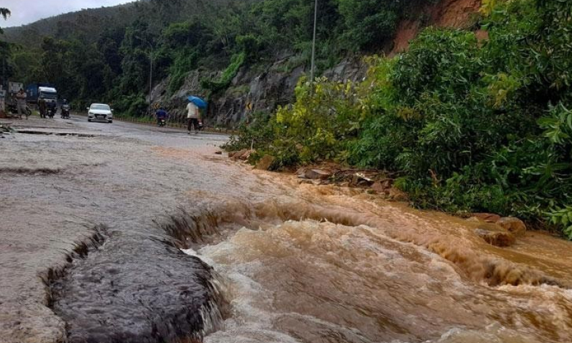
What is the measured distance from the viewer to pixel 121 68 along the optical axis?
2549 inches

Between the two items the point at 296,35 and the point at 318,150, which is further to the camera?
the point at 296,35

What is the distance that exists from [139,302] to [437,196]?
4.97 m

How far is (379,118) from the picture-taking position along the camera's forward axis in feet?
27.4

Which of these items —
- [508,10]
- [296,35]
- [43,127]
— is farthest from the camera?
[296,35]

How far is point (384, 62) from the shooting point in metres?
8.64

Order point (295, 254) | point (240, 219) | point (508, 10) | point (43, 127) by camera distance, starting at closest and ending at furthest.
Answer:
point (295, 254) → point (240, 219) → point (508, 10) → point (43, 127)

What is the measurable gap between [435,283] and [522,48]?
13.1 feet

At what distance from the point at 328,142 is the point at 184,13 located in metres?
68.2

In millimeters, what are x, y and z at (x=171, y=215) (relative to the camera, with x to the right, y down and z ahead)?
(-1082, 411, 4430)

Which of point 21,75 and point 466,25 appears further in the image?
point 21,75

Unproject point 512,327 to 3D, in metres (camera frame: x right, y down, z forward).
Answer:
(1.44, 0.99, 2.97)

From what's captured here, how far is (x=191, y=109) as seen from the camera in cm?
2169

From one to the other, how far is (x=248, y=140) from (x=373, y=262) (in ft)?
28.6

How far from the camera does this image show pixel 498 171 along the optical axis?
6308 mm

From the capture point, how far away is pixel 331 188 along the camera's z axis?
24.2 feet

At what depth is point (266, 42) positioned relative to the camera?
4124 centimetres

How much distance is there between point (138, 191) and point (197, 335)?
3.42 m

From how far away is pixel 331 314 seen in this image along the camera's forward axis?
2919 mm

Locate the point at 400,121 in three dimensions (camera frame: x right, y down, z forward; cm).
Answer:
(190, -82, 778)

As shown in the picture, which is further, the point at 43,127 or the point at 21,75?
the point at 21,75

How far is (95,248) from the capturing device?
3.13m

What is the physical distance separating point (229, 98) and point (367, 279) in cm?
3866
